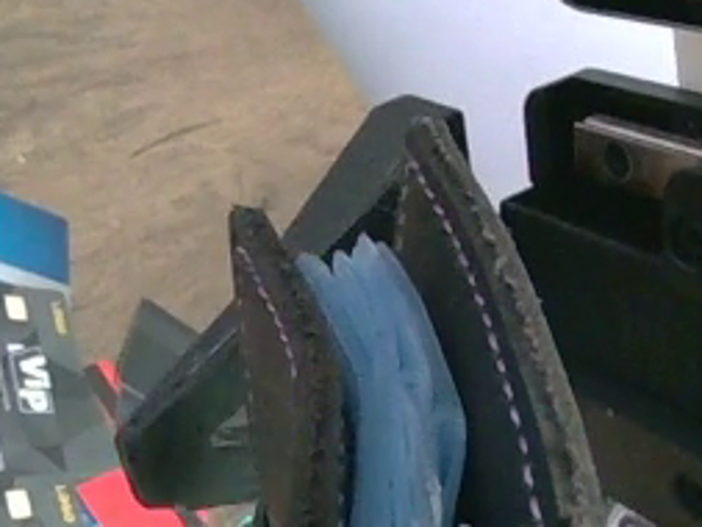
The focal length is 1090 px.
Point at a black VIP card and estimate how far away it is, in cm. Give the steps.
Location: (37, 417)
Endpoints: (8, 285), (52, 475)
Size in pixels = √((52 - 8)² + (475 - 285)²) = 195 px
Real size ≈ 8.5 cm
Distance = focal length × real size / size in pixels = 1090 × 8.5 / 195 = 47.5 cm
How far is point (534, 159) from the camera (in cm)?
19.1
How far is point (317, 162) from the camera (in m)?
0.675
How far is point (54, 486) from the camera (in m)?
0.434
